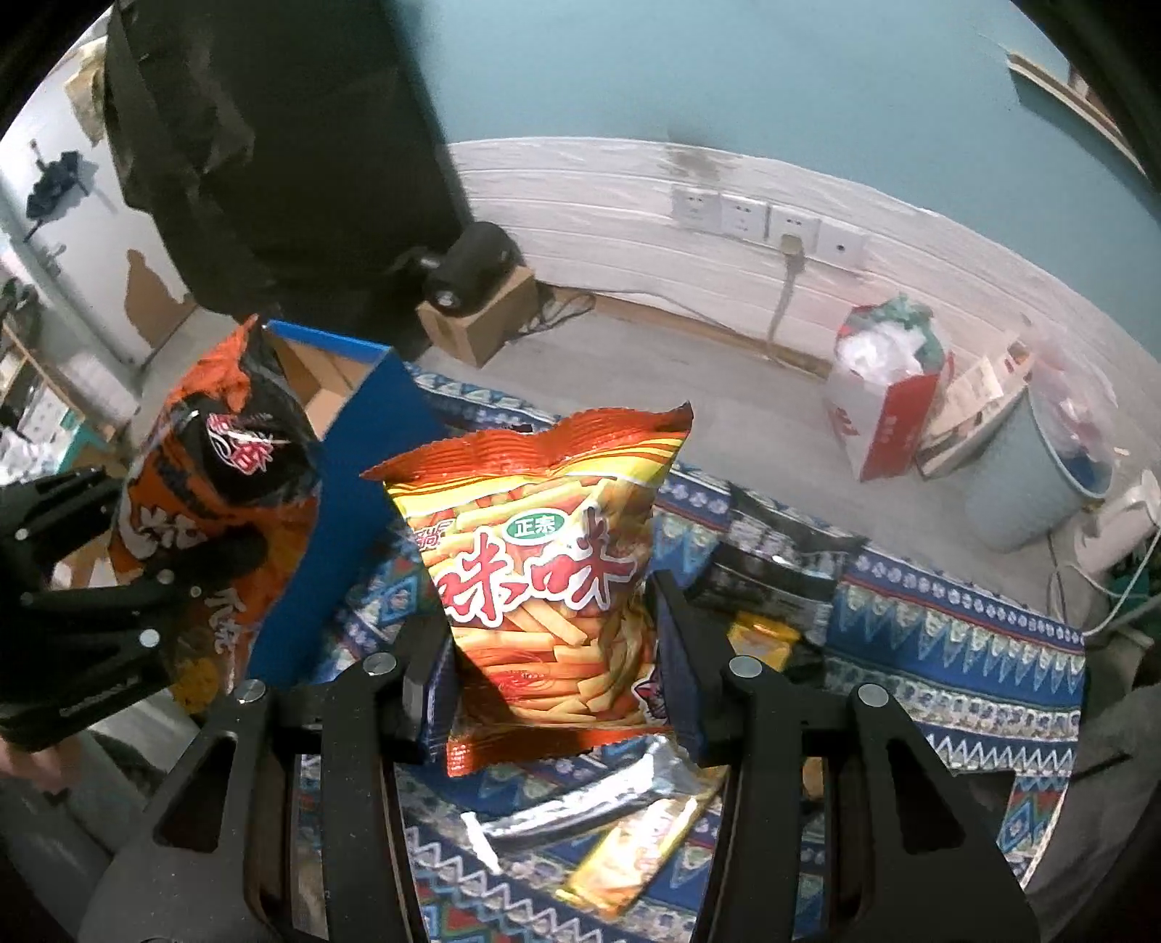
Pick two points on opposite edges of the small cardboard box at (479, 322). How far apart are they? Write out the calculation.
True size: about 26.6 cm
Edges: (431, 341), (538, 300)
Size in pixels = sqrt((538 - 431)^2 + (341 - 300)^2) = 115 px
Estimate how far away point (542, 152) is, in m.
0.700
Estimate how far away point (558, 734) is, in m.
0.096
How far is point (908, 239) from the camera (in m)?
0.461
